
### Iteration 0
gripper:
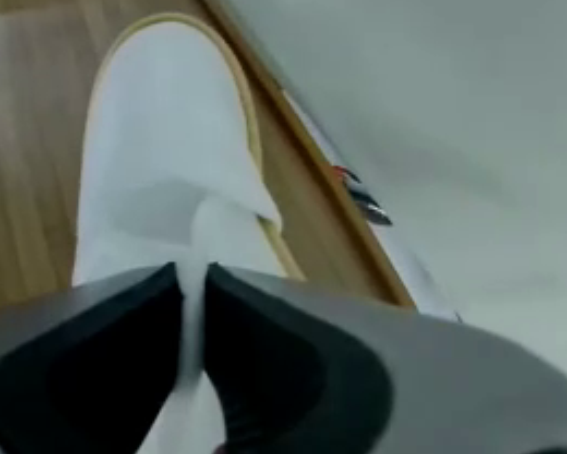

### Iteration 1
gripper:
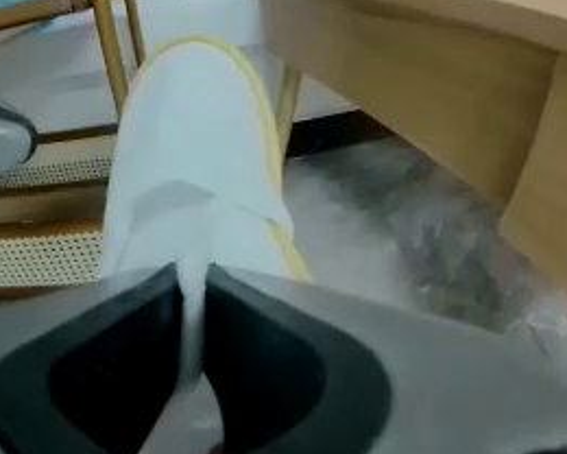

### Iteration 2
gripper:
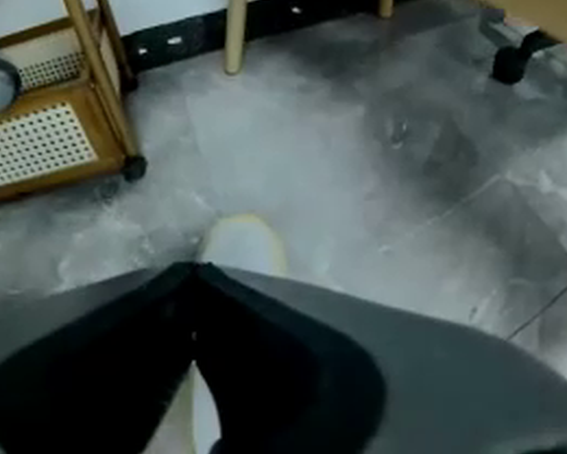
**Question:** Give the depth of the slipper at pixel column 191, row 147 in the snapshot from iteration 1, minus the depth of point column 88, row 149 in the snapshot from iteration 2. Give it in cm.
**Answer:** -25.7cm.

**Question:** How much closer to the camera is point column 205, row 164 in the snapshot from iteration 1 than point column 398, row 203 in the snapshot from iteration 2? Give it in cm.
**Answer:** 33.6cm.

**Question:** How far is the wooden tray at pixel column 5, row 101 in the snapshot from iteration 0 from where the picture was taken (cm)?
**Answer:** 19.5cm.

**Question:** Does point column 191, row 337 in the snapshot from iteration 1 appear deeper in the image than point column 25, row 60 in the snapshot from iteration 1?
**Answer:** No.

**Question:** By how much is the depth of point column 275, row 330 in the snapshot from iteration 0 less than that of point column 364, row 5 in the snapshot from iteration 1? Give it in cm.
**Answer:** 15.6cm.

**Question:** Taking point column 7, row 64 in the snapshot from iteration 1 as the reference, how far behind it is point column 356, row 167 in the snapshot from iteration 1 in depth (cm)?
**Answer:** 35.9cm.

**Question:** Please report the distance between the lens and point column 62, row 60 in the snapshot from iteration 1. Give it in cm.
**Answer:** 45.5cm.

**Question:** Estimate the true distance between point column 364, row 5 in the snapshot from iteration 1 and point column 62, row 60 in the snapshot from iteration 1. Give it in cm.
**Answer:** 54.0cm.

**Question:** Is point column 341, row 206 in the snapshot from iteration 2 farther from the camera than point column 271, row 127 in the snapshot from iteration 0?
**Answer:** Yes.

